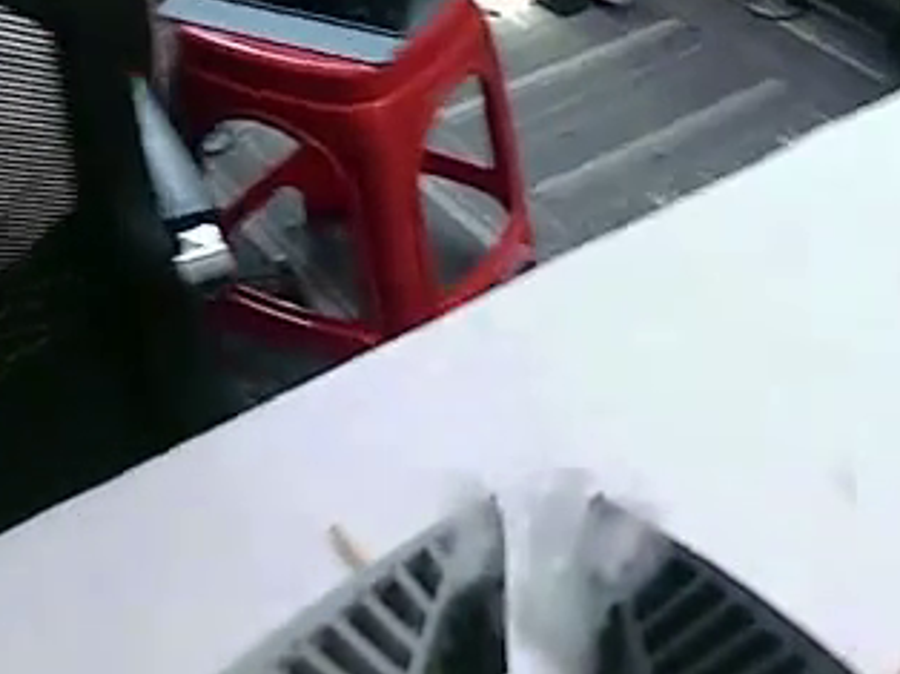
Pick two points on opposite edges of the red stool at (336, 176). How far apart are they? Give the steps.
True size ≈ 37.2 cm
Endpoints: (238, 195), (514, 142)
Apparent size = √((514 - 238)² + (195 - 142)²) = 281 px
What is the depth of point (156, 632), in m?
0.43
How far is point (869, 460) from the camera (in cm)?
48.6
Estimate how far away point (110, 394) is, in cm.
74.6
